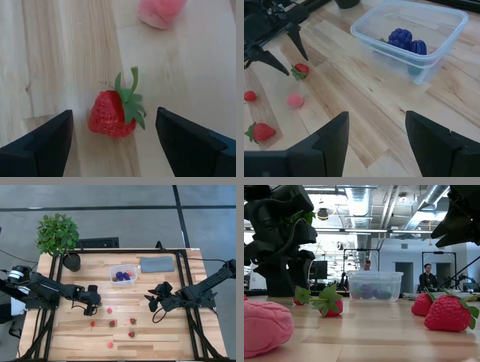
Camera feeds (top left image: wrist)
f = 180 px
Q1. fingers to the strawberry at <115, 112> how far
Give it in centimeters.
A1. Approx. 0.3 cm

